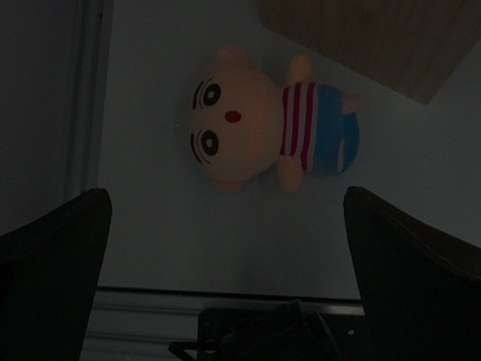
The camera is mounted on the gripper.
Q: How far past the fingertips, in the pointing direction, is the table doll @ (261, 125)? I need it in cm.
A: 19
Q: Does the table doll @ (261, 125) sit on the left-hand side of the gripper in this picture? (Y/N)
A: N.
